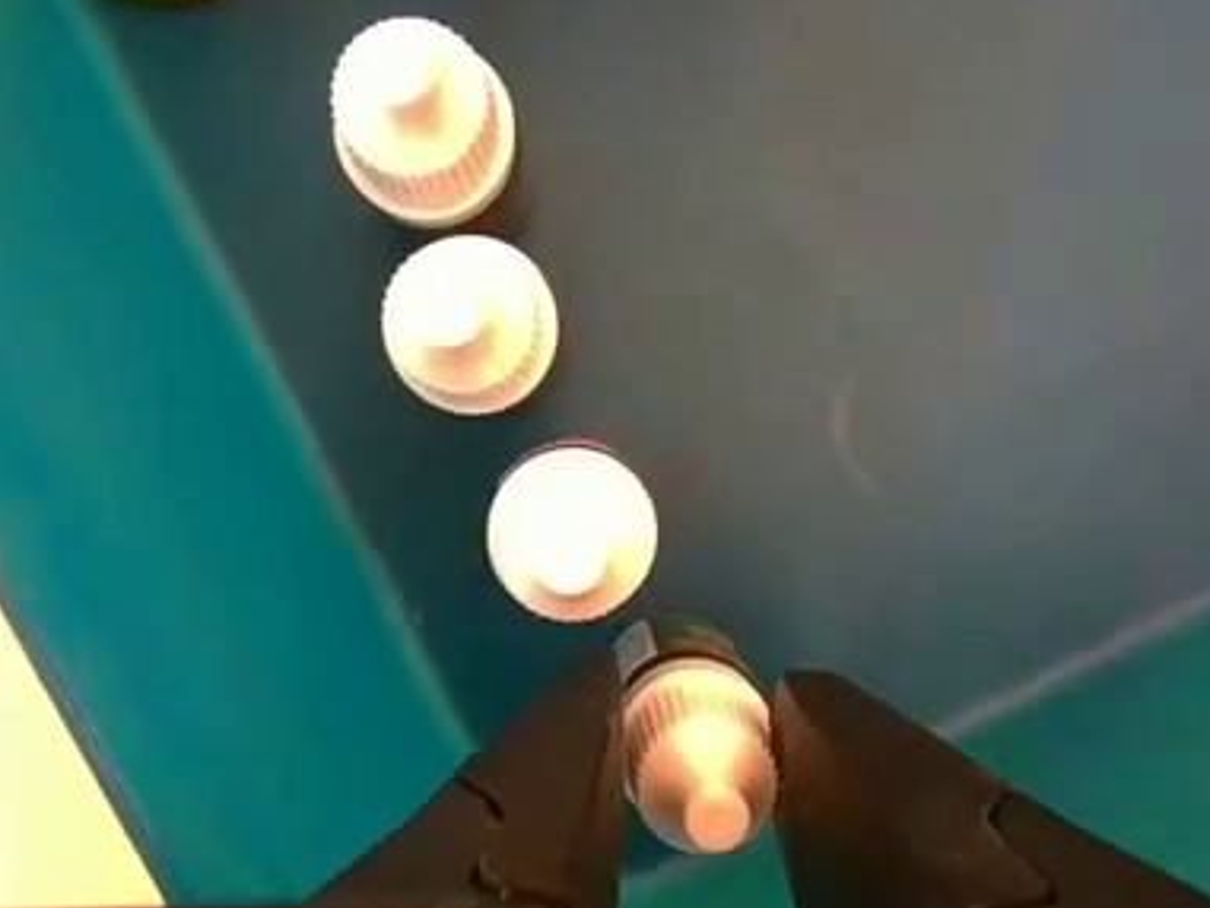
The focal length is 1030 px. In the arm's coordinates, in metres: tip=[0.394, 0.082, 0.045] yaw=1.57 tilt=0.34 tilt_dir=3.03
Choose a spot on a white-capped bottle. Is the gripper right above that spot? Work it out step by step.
White-capped bottle: pixel (700, 744)
Going straight down, the gripper lands at: (710, 700)
Offset right in the picture: about -0.002 m
Offset up in the picture: about -0.002 m
Picture right, in the arm's axes = (cos(yaw), sin(yaw)) = (cos(1.57), sin(1.57)) = (0.001, 1.000)
Picture up, in the arm's axes = (-sin(yaw), cos(yaw)) = (-1.000, 0.001)
Move = offset right * picture right + offset up * picture up = -0.002 * (0.001, 1.000) + (-0.002) * (-1.000, 0.001) = (0.002, -0.002) m
New position = tip + move = (0.394, 0.082) + (0.002, -0.002) = (0.396, 0.080) m
Length of the move = sqrt(0.002^2 + (-0.002)^2) = 0.003 m
Lined up (within 0.02 m)? 0.003 < 0.02, so yes
